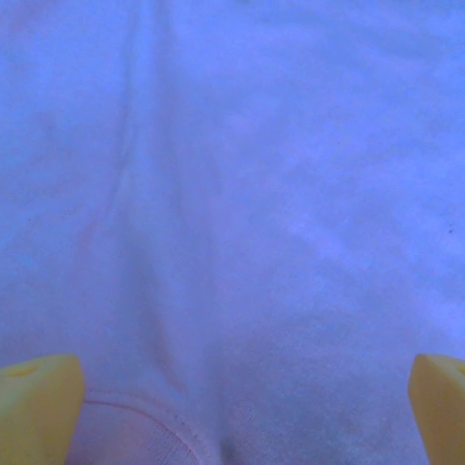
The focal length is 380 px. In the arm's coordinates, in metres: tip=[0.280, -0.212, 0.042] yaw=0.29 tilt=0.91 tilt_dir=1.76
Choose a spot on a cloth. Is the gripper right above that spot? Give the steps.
Cloth: pixel (245, 194)
Where the gripper would land: (234, 384)
Gap right in the picture ≈ 0.003 m
Gap up in the picture ≈ 0.067 m
Picture right, in the arm's axes = (cos(yaw), sin(yaw)) = (cos(0.29), sin(0.29)) = (0.958, 0.286)
Picture up, in the arm's axes = (-sin(yaw), cos(yaw)) = (-0.286, 0.958)
Move = gap right * picture right + gap up * picture up = 0.003 * (0.958, 0.286) + 0.067 * (-0.286, 0.958) = (-0.016, 0.065) m
Target = tip + move = (0.280, -0.212) + (-0.016, 0.065) = (0.264, -0.147) m
Length of the move = sqrt((-0.016)^2 + 0.065^2) = 0.067 m
Lined up (within 0.02 m)? 0.067 >= 0.02, so no
